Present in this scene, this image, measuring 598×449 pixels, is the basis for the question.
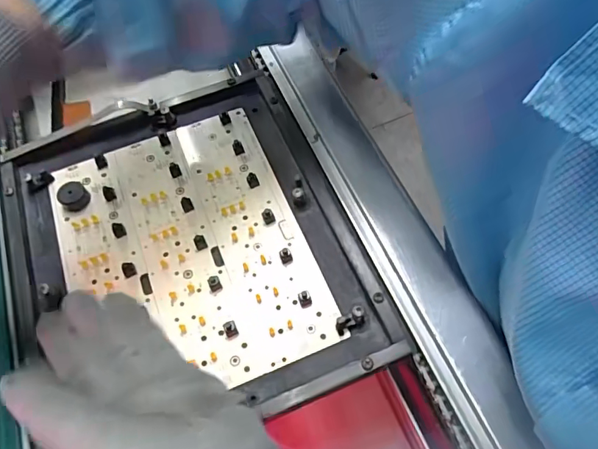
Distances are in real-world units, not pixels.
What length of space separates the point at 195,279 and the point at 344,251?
0.353 ft

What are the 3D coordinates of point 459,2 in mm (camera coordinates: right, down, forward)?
(77, -107, 229)

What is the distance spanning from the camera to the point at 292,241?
1.146 ft

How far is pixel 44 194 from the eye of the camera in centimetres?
38.0

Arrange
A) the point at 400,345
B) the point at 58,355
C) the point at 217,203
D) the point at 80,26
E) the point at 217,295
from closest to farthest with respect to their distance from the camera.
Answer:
the point at 80,26, the point at 58,355, the point at 400,345, the point at 217,295, the point at 217,203

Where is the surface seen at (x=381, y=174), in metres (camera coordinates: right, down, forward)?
(0.066, -0.040, 0.381)

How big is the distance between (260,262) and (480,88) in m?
0.186

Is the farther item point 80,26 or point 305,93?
point 305,93

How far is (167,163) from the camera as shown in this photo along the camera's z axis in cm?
38.2

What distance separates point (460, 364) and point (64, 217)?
30.2cm

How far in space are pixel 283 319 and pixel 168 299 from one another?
0.082 metres

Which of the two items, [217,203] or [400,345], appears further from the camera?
[217,203]

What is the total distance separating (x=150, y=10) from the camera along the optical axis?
0.787 feet

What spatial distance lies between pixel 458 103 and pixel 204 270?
0.665 feet

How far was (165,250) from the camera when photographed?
34.9cm

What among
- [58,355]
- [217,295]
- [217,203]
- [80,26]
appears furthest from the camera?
[217,203]

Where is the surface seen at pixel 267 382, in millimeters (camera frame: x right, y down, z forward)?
(-20, 100, 303)

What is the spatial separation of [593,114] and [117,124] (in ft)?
1.116

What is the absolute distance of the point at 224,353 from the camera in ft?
1.025

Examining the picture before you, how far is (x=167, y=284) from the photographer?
1.109ft

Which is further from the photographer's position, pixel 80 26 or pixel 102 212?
pixel 102 212

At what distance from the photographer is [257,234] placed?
353 millimetres

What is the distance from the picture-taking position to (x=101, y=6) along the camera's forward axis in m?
0.222
